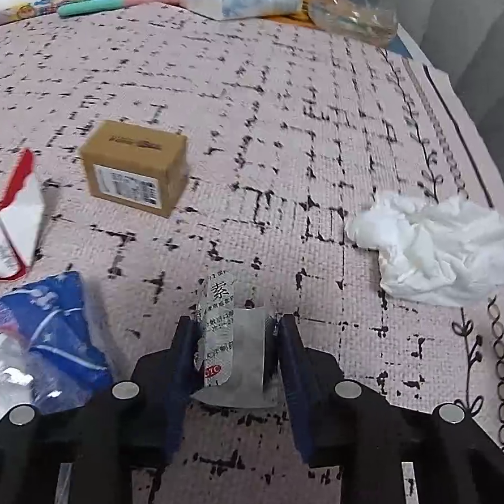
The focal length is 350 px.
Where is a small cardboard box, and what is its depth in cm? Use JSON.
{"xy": [136, 170], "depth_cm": 14.5}
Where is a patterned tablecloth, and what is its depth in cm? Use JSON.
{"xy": [291, 130], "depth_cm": 22.1}
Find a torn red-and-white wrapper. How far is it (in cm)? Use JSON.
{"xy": [7, 227], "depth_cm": 14.3}
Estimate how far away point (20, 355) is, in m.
0.091
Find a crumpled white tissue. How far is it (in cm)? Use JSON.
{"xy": [432, 244], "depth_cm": 13.7}
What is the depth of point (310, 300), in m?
0.148
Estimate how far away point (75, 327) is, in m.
0.109
